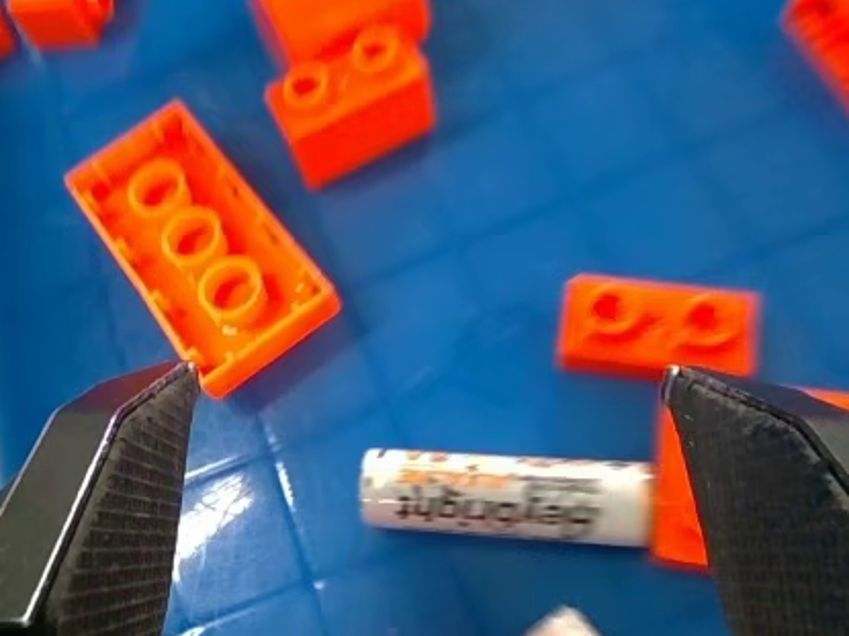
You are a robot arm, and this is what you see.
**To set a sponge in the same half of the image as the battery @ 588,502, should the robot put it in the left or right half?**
right

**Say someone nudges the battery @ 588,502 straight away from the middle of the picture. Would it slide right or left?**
right

